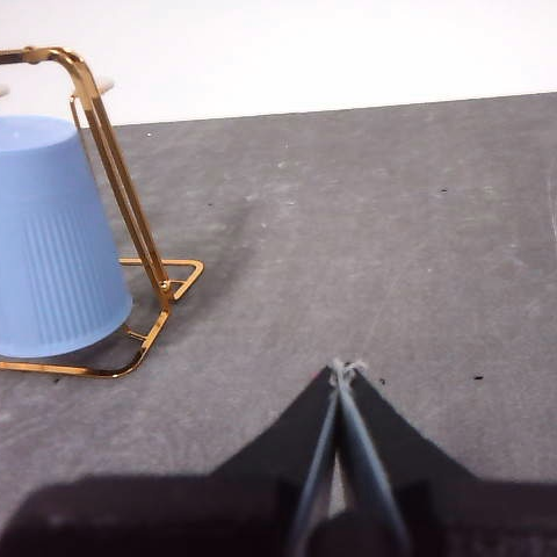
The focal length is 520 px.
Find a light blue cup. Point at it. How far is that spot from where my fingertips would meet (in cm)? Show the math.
Where the fingertips would meet: at (348, 402), depth ~ 12.3 cm
Light blue cup: at (48, 293), depth ~ 26.2 cm
Ahead = object depth - fingertip depth = 26.2 - 12.3 = 13.9 cm
Right of the fingertips ~ -14.9 cm
Down from the fingertips ~ -2.2 cm
Total distance = sqrt(ahead**2 + right**2 + down**2) = sqrt(13.9**2 + (-14.9)**2 + (-2.2)**2) = 20.5 cm
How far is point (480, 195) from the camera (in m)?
0.473
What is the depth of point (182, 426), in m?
0.279
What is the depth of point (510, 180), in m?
0.492
